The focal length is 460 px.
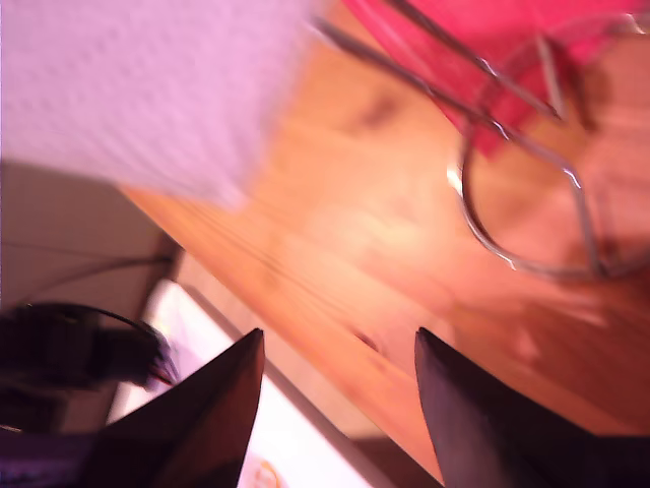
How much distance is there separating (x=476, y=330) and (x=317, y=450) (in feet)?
0.489

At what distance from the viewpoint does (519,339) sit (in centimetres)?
24.7

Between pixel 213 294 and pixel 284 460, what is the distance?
200mm

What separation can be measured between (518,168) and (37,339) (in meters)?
0.413

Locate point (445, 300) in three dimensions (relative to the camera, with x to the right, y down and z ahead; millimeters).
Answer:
(70, 33, 283)

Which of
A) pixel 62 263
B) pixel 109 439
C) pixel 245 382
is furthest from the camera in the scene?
pixel 62 263

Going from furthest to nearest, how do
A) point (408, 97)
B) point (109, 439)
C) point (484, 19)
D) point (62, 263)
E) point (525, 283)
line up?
point (62, 263) → point (408, 97) → point (484, 19) → point (525, 283) → point (109, 439)

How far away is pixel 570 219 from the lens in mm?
238

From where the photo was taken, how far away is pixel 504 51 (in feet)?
0.921

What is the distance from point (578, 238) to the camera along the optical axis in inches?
9.22

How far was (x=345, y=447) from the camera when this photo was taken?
31.9 centimetres

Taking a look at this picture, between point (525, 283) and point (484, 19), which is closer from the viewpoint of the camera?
point (525, 283)

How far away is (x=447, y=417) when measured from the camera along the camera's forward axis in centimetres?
10.4

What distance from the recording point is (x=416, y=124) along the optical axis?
0.324 metres

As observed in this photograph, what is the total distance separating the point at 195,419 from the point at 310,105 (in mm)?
373

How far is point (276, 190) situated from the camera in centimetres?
43.3

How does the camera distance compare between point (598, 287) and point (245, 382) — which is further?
point (598, 287)

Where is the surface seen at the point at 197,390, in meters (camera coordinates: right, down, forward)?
(-0.027, 0.029, 0.093)

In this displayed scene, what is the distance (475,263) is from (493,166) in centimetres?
5.9

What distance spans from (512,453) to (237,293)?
39.6cm

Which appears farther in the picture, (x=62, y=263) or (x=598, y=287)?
(x=62, y=263)

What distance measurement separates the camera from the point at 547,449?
2.66 inches

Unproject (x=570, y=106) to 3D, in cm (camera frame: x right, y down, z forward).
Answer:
(12.8, -7.5, 24.8)
